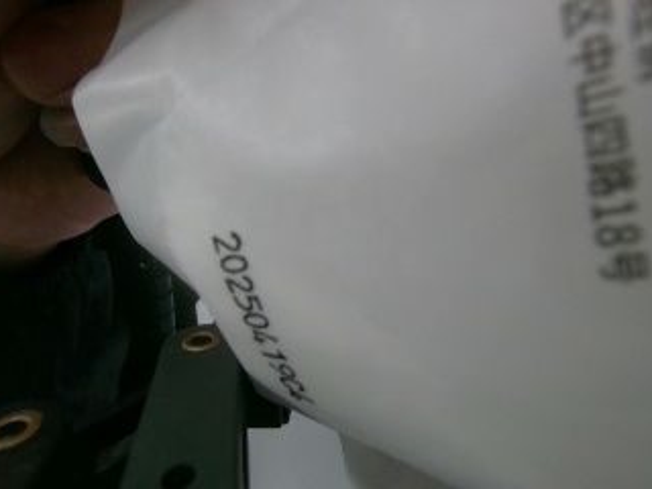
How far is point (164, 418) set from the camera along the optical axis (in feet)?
0.236

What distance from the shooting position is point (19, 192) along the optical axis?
0.407 feet

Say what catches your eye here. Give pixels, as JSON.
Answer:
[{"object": "pouch", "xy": [479, 204]}]

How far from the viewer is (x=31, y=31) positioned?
94 mm

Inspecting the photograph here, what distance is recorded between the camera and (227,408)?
0.242 ft

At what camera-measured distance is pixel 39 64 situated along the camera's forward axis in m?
0.095

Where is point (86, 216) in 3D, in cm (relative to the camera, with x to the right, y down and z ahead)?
(-7.1, -0.8, 13.4)

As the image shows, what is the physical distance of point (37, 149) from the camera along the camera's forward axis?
0.405ft

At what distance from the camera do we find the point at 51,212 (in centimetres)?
12.9

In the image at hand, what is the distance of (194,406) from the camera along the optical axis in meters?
0.074
